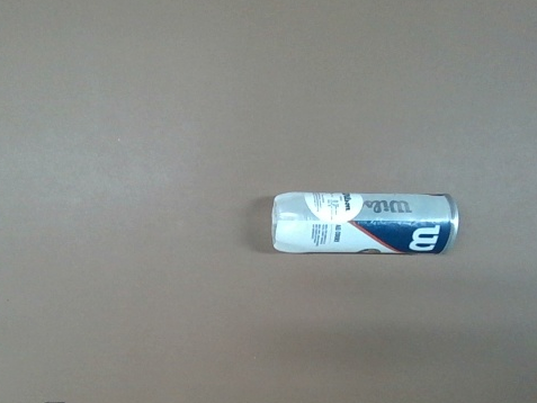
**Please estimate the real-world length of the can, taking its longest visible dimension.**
0.216 meters

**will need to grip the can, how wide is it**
0.070 meters

